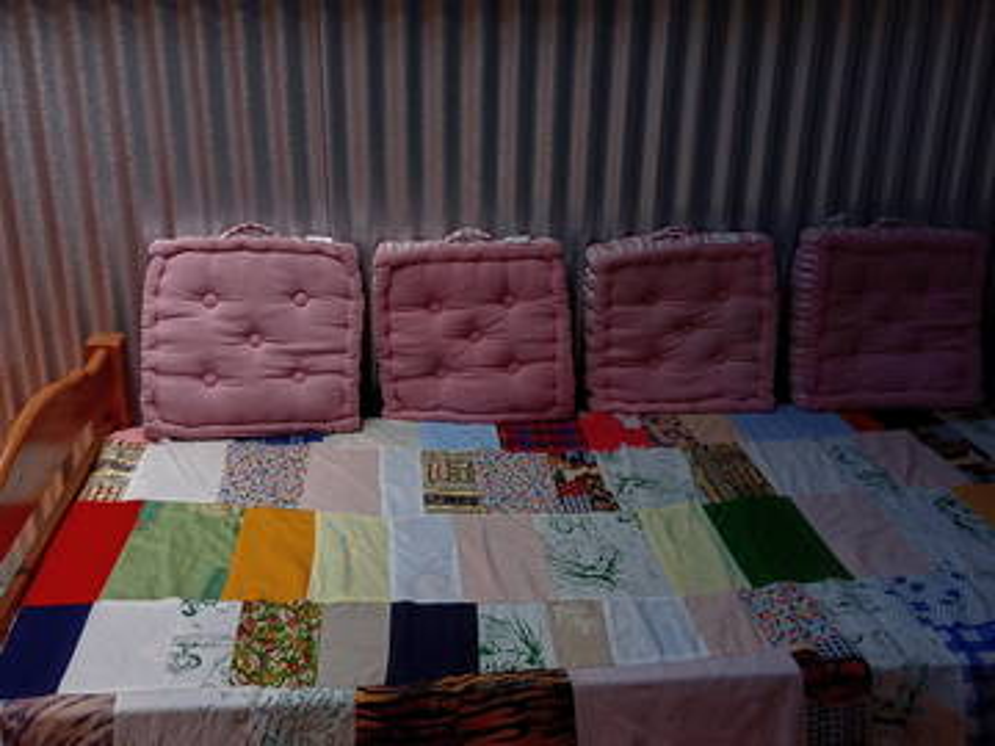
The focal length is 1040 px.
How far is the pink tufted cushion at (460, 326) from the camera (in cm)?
210.7
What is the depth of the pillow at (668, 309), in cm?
215.6
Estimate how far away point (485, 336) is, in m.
2.10
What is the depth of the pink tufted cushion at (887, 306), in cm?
224.8
